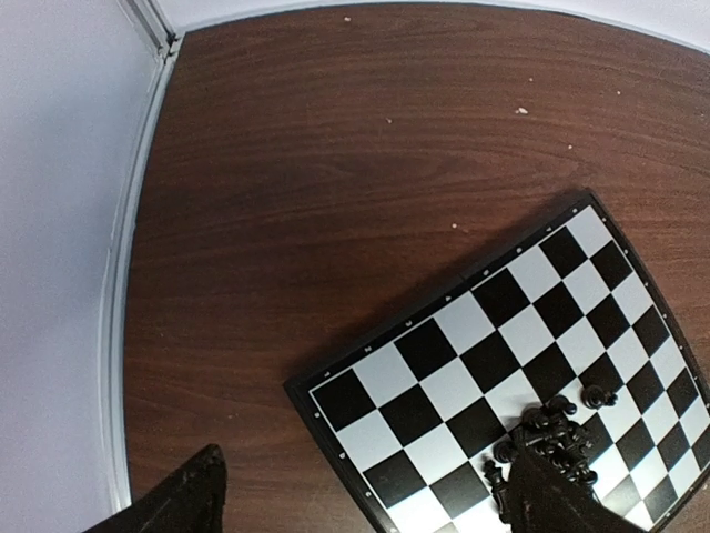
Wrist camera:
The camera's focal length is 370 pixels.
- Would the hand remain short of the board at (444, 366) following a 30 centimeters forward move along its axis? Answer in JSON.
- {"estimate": false}
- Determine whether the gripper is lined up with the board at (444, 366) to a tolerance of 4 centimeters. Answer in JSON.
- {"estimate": false}
